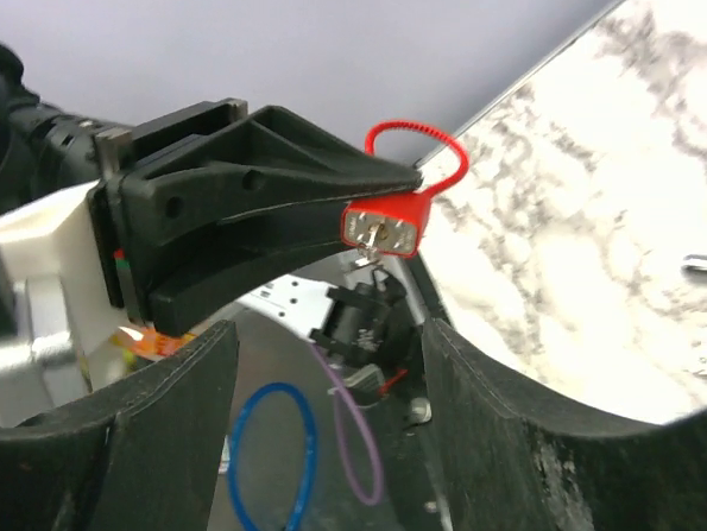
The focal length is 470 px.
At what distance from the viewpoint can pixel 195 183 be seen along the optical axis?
15.6cm

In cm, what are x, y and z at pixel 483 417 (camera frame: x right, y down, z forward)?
(2.2, 2.6, 7.9)

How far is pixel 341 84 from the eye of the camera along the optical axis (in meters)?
0.626

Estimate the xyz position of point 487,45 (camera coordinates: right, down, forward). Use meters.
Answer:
(0.182, -0.299, 0.632)

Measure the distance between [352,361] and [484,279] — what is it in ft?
0.625

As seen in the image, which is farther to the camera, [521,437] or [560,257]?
[560,257]

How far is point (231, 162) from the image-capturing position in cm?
19.1

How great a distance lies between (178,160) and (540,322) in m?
0.434

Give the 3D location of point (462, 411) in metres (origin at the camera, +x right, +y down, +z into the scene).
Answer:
(0.022, 0.029, 0.093)

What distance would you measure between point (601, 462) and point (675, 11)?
66.7 cm

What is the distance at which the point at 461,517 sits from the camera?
9.5cm

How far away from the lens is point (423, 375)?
558mm

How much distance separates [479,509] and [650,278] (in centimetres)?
44.5

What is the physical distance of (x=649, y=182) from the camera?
47.6cm

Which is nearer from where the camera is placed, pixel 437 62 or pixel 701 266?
pixel 701 266

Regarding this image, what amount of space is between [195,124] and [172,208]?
0.179 ft

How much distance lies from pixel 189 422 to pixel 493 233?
1.720 ft

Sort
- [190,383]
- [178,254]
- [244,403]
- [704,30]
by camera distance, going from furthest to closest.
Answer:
[244,403]
[704,30]
[178,254]
[190,383]

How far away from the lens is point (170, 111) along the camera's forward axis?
23.45 inches

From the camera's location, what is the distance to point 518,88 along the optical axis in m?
0.636

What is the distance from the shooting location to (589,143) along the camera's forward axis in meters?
0.536

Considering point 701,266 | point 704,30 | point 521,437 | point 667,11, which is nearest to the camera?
point 521,437

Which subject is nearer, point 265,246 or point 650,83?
point 265,246
